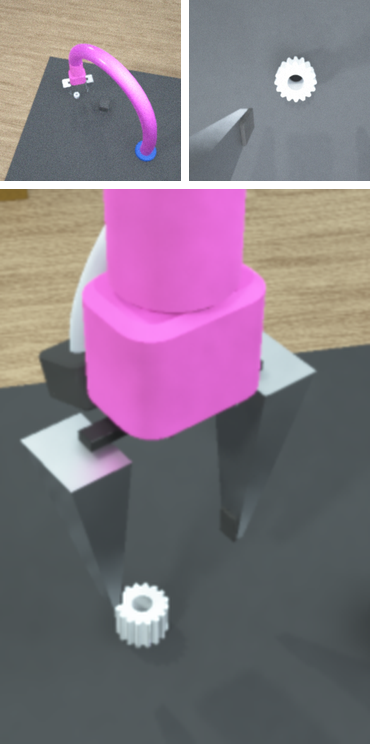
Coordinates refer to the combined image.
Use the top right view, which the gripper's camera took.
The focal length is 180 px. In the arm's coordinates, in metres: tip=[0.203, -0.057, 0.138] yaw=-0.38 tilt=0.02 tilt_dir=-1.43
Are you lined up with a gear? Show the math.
Gear: at (295, 86)
Where the gripper would land: (311, 86)
Error right in the image ≈ -0.012 m
Error up in the image ≈ 0.003 m
Image right, in the arm's axes = (cos(yaw), sin(yaw)) = (cos(-0.38), sin(-0.38)) = (0.929, -0.371)
Image up, in the arm's axes = (-sin(yaw), cos(yaw)) = (0.371, 0.929)
Move = error right × image right + error up × image up = -0.012 × (0.929, -0.371) + 0.003 × (0.371, 0.929) = (-0.010, 0.007) m
New position = tip + move = (0.203, -0.057) + (-0.010, 0.007) = (0.193, -0.050) m
Distance to move = √((-0.010)² + 0.007²) = 0.012 m
Lined up (within 0.02 m)? 0.012 < 0.02, so yes
